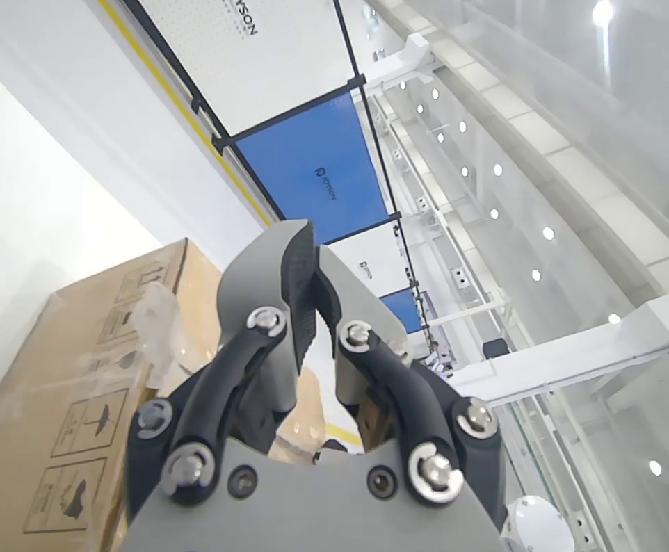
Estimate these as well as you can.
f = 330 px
Tell me how far it is between pixel (414, 49) and pixel (490, 257). (Unit: centimeters) Round it. Say it as you would aloud.
Answer: five hundred two centimetres
Is the separation between pixel (262, 151) and the camera under 500 centimetres?
Answer: yes
Pixel (414, 49) and pixel (18, 17): which of them is farther from the lens?
Answer: pixel (414, 49)
